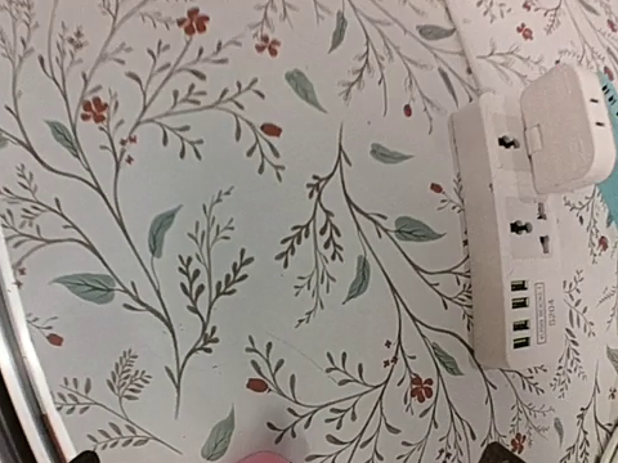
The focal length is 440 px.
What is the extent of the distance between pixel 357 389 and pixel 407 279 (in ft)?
0.213

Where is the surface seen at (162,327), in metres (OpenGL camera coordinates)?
(-0.071, -0.046, -0.201)

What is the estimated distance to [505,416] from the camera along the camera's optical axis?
0.785ft

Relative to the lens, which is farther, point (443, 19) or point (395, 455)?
point (443, 19)

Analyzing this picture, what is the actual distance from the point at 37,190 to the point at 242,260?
114mm

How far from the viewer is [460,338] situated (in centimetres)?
23.9

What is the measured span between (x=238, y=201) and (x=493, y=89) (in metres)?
0.192

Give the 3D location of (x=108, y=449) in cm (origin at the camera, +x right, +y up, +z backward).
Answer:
(-9.9, -10.8, -18.3)

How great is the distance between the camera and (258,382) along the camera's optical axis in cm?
20.8

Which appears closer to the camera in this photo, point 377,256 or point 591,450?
point 377,256

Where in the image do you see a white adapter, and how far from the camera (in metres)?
(567, 127), 0.197 metres

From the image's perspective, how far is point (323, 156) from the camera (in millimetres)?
236

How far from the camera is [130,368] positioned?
194mm

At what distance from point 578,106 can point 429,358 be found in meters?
0.157

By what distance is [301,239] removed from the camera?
0.225 meters

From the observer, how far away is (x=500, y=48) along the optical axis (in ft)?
0.938

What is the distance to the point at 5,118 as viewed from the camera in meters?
0.195

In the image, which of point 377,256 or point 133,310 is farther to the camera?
point 377,256
